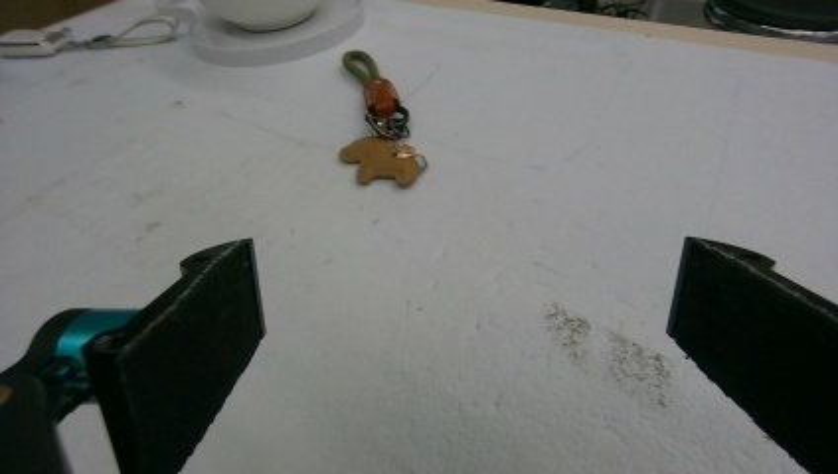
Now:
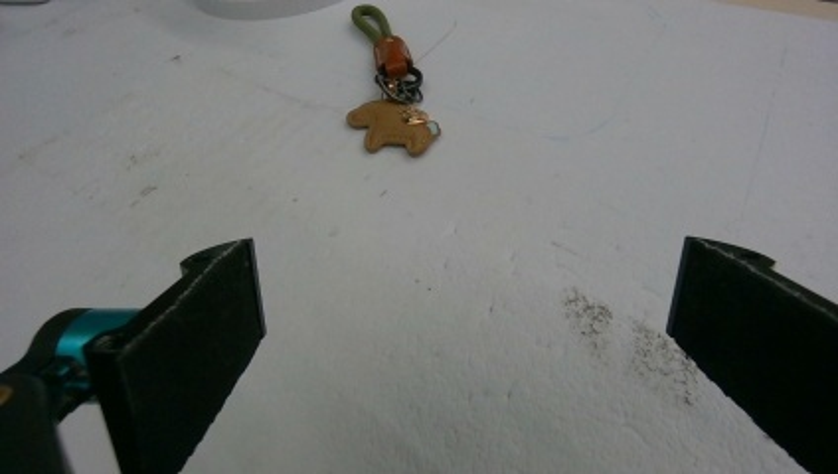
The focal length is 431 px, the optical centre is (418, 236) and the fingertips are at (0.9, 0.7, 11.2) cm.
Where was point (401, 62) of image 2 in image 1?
[389, 101]
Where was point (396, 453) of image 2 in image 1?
[392, 462]
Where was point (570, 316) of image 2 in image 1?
[551, 330]
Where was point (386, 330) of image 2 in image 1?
[380, 349]
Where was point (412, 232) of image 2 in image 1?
[402, 257]
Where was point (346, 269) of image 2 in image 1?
[342, 293]
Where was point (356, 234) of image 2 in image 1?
[350, 260]
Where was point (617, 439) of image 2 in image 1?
[598, 441]
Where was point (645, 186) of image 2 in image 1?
[617, 208]
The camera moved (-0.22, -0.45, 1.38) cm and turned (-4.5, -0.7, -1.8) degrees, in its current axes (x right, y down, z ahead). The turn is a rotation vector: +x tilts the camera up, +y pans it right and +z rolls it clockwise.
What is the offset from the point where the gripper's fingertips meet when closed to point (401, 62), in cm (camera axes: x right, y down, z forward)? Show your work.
Same point in image 1: (389, 101)
Lens distortion: small
Corrected for the turn = (389, 101) rotated by (4.5, 0.7, 1.8) degrees = (398, 62)
Shift in x = 398 - 401 = -3 px, too small to triangulate
Estimated depth ≈ 26.7 cm
Right of the camera = (x - centre x) * depth / focal length = (401 - 418) * 26.7 / 431 = -1.1 cm
Down from the camera = (y - centre y) * depth / focal length = (62 - 236) * 26.7 / 431 = -10.8 cm
Offset = (right, down, depth) - fingertips = (-1.1, -10.8, 26.7) - (0.9, 0.7, 11.2) = (-2.0, -11.5, 15.5) cm
If I closed now, would that point be between the fingertips? no
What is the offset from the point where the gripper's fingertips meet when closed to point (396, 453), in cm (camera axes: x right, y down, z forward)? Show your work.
Same point in image 1: (392, 462)
Lens distortion: small
Corrected for the turn = (392, 462) rotated by (4.5, 0.7, 1.8) degrees = (392, 420)
Shift in y = 420 - 453 = -33 px
Pixels from centre = 420 - 236 = 184 px
Depth = (focal length * move down - pixels from centre * move ahead) / shift = (431 * (-0.45) - 184 * 1.38) / (-33) = (-193.95 - 253.92) / (-33) = -447.87 / (-33) = 13.6 cm
Right of the camera = (x - centre x) * depth / focal length = (396 - 418) * 13.6 / 431 = -0.7 cm
Down from the camera = (y - centre y) * depth / focal length = (453 - 236) * 13.6 / 431 = 6.8 cm
Offset = (right, down, depth) - fingertips = (-0.7, 6.8, 13.6) - (0.9, 0.7, 11.2) = (-1.6, 6.1, 2.4) cm
If I closed now, would that point be between the fingertips? no
